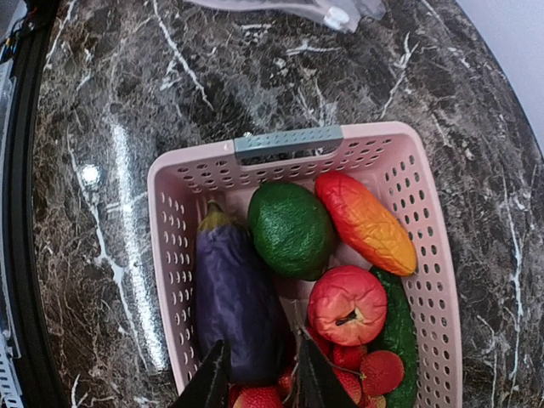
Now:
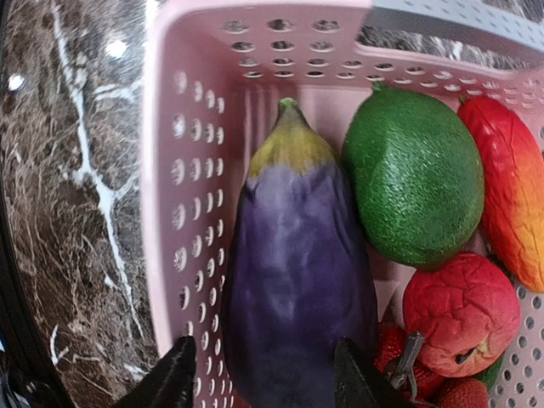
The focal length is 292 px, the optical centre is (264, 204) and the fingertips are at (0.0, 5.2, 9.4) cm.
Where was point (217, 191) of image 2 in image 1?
[185, 255]
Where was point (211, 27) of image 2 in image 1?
[172, 172]
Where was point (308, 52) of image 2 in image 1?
[219, 175]
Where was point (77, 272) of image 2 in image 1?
[98, 327]
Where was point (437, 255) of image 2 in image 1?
[303, 261]
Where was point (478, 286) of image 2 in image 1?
[336, 276]
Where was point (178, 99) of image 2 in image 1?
[163, 205]
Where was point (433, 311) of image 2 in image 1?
[315, 298]
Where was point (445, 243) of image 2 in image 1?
[303, 253]
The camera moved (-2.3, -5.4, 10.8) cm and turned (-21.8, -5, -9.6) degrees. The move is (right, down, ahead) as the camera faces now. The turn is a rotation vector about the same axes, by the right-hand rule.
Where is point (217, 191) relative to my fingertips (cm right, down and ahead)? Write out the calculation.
Same point in image 1: (185, 255)
Lens distortion: small
Without the rotation = (185, 255) rotated by (21.8, 5, 9.6) degrees = (213, 131)
Shift in y = 131 - 191 = -60 px
Pixels from centre = 131 - 204 = -73 px
Depth = (focal length * move down - pixels from centre * move ahead) / shift = (292 * (-5.4) - (-73) * 10.8) / (-60) = (-1576.8 - (-788.4)) / (-60) = -788.4 / (-60) = 13.1 cm
Right of the camera = (x - centre x) * depth / focal length = (217 - 264) * 13.1 / 292 = -2.1 cm
Down from the camera = (y - centre y) * depth / focal length = (191 - 204) * 13.1 / 292 = -0.6 cm
From the fingertips = (right, down, depth) - fingertips = (-2.1, -0.6, 13.1) - (0.0, 5.2, 9.4) = (-2.1, -5.8, 3.7) cm
Between the fingers? no
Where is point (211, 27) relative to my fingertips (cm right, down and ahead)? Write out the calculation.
Same point in image 1: (172, 172)
Lens distortion: too large to triangulate
Estimated depth ~ 7.9 cm
Right of the camera ~ -1.7 cm
Down from the camera ~ -5.5 cm
From the fingertips = (right, down, depth) - fingertips = (-1.7, -5.5, 7.9) - (0.0, 5.2, 9.4) = (-1.7, -10.7, -1.5) cm
Between the fingers? no
